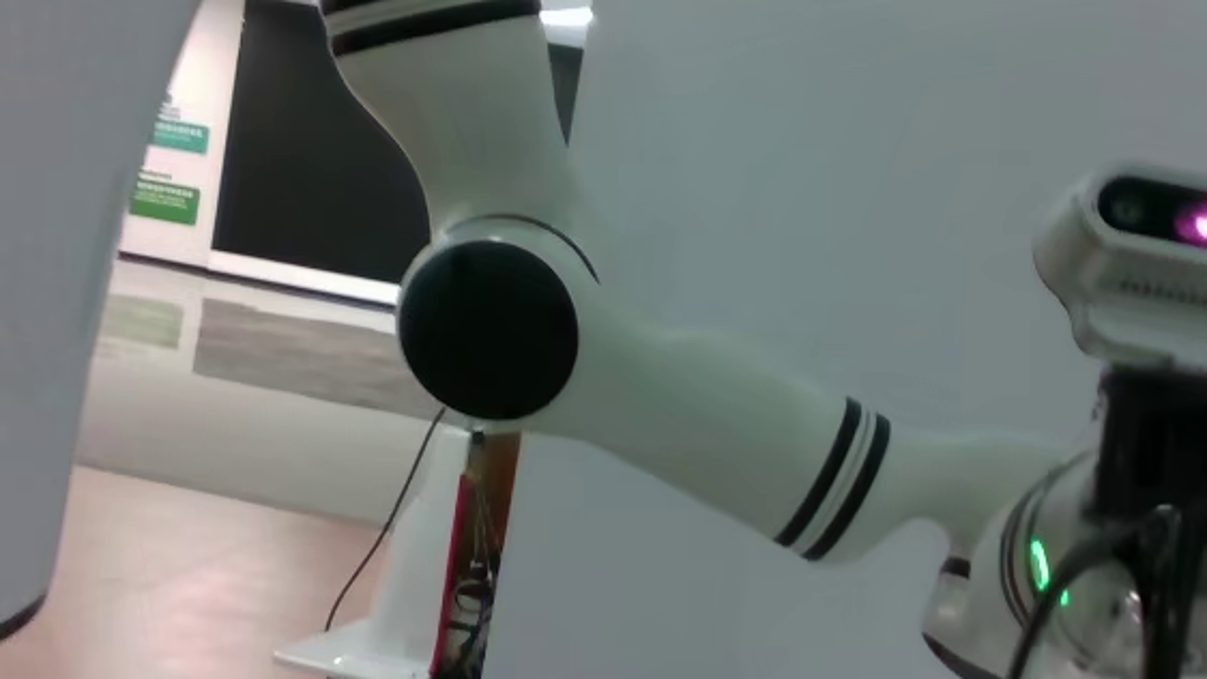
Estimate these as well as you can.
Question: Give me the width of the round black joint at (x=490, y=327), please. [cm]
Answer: Roughly 5.2 centimetres.

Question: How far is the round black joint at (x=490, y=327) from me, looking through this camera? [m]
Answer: The camera is 0.383 metres from the round black joint at (x=490, y=327).

